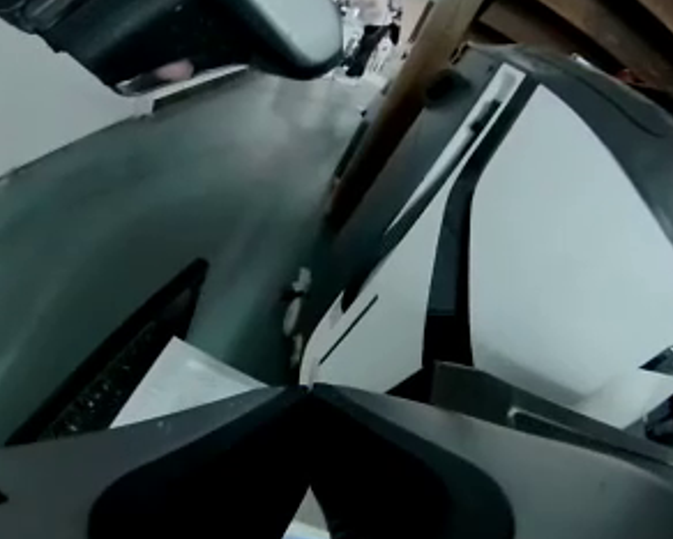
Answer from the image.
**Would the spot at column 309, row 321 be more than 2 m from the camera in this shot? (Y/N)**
N

